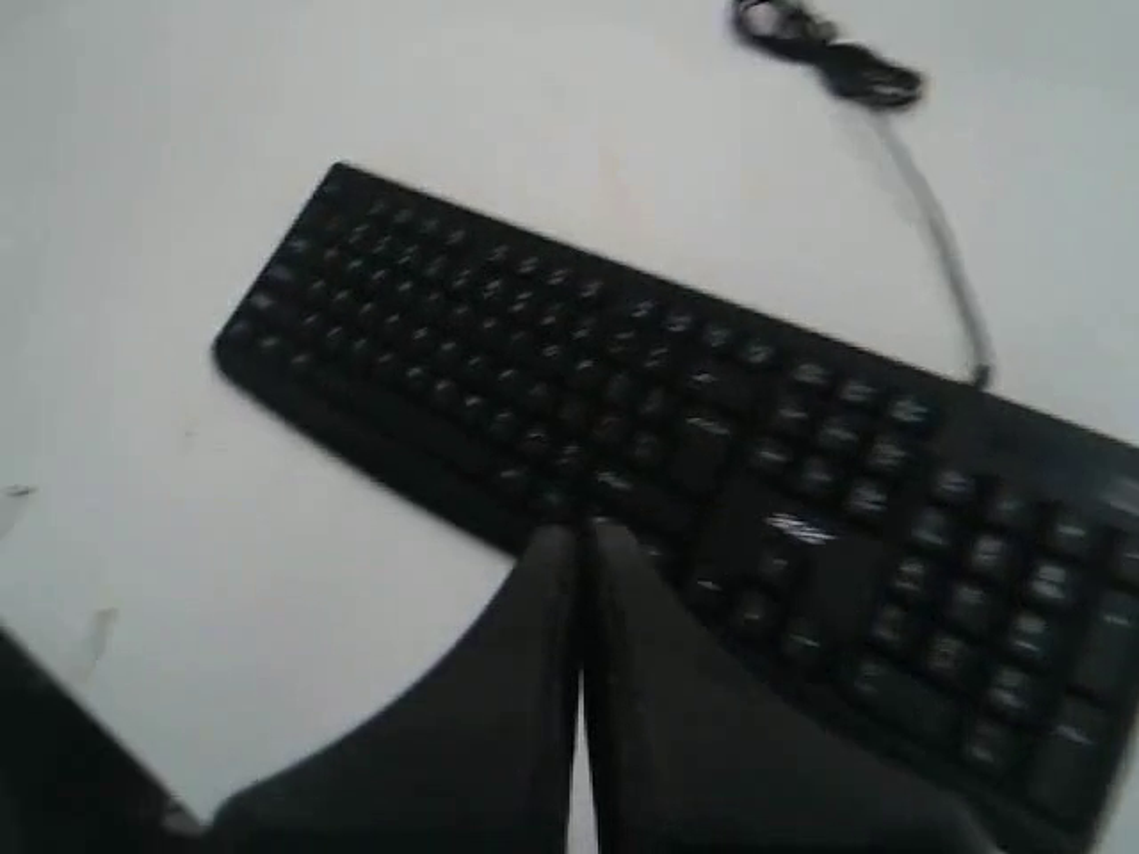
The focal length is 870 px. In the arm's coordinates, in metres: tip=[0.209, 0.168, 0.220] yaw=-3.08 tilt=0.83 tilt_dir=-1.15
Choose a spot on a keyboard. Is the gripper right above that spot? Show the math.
Keyboard: pixel (903, 543)
Going straight down, the gripper lands at: (784, 725)
Gap right in the image: about 0.049 m
Gap up in the image: about 0.058 m
Image right, in the arm's axes = (cos(yaw), sin(yaw)) = (cos(-3.08), sin(-3.08)) = (-0.998, -0.062)
Image up, in the arm's axes = (-sin(yaw), cos(yaw)) = (0.062, -0.998)
Move = gap right * image right + gap up * image up = 0.049 * (-0.998, -0.062) + 0.058 * (0.062, -0.998) = (-0.045, -0.061) m
Target = tip + move = (0.209, 0.168) + (-0.045, -0.061) = (0.164, 0.107) m
Length of the move = sqrt((-0.045)^2 + (-0.061)^2) = 0.076 m
Lined up (within 0.02 m)? 0.076 >= 0.02, so no
